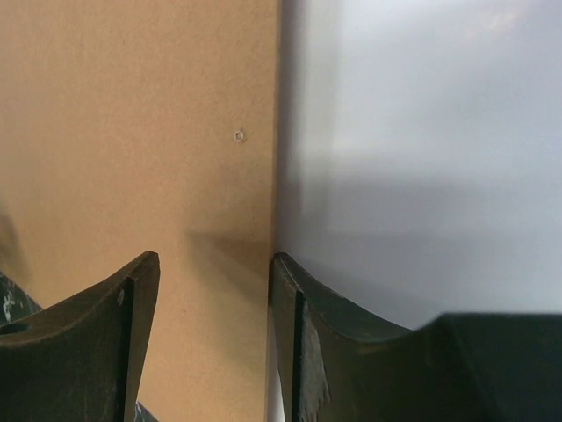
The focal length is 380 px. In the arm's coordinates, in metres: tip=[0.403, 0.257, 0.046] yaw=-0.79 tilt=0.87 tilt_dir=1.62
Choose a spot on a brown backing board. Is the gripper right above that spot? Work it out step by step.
Brown backing board: pixel (103, 92)
Where the gripper would land: (236, 247)
Gap right in the image ≈ -0.087 m
Gap up in the image ≈ 0.060 m
Image right, in the arm's axes = (cos(yaw), sin(yaw)) = (cos(-0.79), sin(-0.79)) = (0.704, -0.710)
Image up, in the arm's axes = (-sin(yaw), cos(yaw)) = (0.710, 0.704)
Move = gap right × image right + gap up × image up = -0.087 × (0.704, -0.710) + 0.060 × (0.710, 0.704) = (-0.019, 0.104) m
Target = tip + move = (0.403, 0.257) + (-0.019, 0.104) = (0.384, 0.361) m
Length of the move = √((-0.019)² + 0.104²) = 0.106 m
Lined up (within 0.02 m)? 0.106 ≥ 0.02, so no
